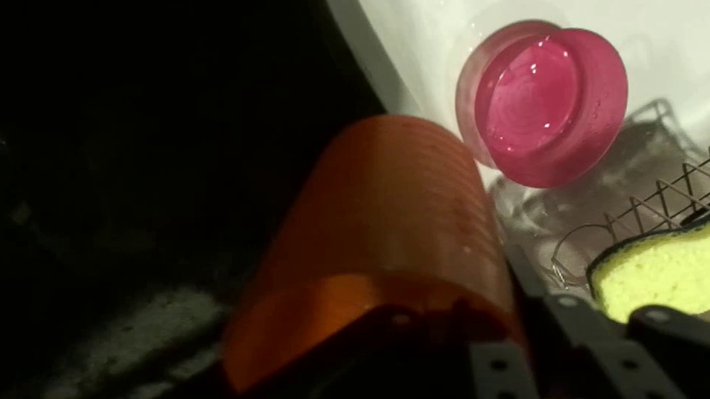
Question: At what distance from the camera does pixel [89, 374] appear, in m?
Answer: 0.217 metres.

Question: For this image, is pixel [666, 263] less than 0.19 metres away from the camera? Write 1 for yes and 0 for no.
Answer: 0

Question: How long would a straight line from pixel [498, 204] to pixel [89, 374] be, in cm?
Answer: 34.1 centimetres.

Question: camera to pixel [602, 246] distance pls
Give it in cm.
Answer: 43.9 centimetres.

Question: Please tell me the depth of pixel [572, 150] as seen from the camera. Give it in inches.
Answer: 17.4 inches.

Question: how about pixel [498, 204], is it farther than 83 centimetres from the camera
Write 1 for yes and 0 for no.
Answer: 0

